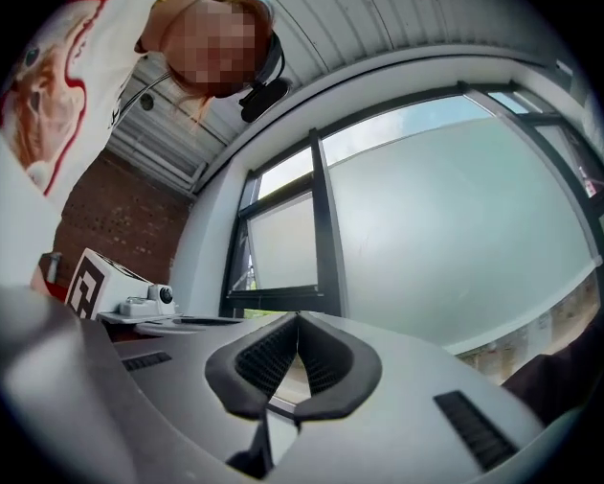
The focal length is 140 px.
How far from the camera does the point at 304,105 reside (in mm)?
1054

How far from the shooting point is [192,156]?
1.70 meters

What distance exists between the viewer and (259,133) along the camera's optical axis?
4.436ft

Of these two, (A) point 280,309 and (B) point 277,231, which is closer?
(A) point 280,309

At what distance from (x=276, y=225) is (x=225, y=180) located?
2.645 feet

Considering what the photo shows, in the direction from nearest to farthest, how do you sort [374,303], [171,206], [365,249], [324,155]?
[374,303]
[365,249]
[324,155]
[171,206]

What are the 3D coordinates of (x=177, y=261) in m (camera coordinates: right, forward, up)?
(-1.537, 1.457, -0.244)

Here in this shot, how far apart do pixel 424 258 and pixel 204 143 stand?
2.61 m

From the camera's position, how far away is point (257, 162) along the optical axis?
5.349 ft

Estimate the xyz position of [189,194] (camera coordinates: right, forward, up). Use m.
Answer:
(-1.864, 1.960, 0.786)

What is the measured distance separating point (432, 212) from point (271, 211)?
1.18 meters

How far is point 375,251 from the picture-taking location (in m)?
0.68

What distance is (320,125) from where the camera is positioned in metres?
1.24

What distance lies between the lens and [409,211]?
2.117ft

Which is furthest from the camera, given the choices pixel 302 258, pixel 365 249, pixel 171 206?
pixel 171 206

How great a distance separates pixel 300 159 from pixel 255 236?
89.8cm

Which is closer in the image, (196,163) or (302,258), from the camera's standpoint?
(302,258)

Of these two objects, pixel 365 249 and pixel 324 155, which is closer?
pixel 365 249

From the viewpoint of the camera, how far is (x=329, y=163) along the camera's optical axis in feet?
3.57

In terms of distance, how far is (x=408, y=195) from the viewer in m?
0.67

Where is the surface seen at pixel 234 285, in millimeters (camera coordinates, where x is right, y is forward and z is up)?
(-570, 1128, -365)

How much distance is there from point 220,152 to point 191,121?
0.60 m

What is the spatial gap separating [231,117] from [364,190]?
1782 millimetres
